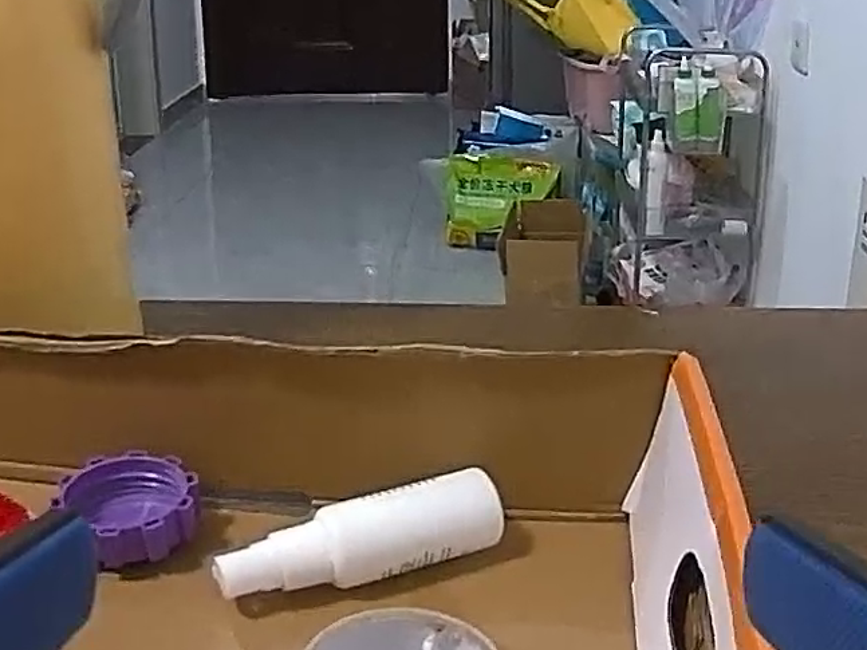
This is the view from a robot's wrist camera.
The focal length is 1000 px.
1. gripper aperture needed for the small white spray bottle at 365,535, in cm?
2.8
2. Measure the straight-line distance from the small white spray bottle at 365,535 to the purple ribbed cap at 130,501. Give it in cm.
8.8
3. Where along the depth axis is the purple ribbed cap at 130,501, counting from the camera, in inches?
13.3
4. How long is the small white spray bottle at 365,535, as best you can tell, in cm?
9.8
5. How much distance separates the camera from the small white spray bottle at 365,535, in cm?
31.3
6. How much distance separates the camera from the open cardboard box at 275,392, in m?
0.353
